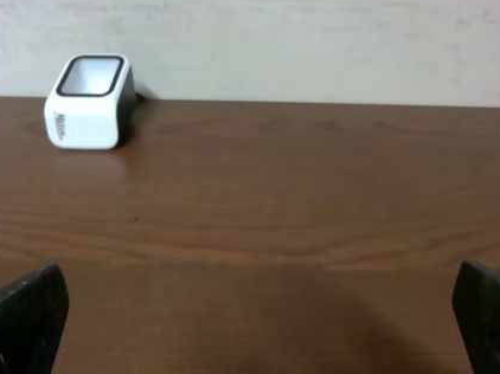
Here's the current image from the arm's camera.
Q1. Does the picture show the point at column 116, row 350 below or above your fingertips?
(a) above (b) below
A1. b

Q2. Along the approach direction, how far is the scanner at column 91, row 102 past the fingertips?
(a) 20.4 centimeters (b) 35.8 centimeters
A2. b

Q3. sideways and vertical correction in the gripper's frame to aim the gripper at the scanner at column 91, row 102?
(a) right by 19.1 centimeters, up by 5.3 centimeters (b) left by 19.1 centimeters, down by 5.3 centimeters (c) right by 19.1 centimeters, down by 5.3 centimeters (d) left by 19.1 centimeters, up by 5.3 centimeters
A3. b

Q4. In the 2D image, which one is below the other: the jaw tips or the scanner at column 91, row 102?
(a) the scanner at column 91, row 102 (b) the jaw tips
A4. b

